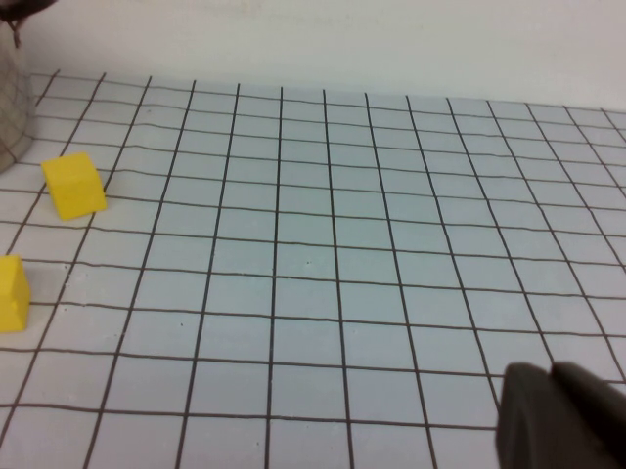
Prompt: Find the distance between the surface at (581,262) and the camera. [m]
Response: 0.523 meters.

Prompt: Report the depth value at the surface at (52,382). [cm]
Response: 36.6 centimeters.

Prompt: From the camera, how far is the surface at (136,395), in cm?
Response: 36.5 centimeters.

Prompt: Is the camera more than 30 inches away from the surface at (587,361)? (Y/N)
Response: N.

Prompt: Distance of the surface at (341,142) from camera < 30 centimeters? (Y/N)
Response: N.

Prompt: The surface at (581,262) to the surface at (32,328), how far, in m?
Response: 0.441 meters.

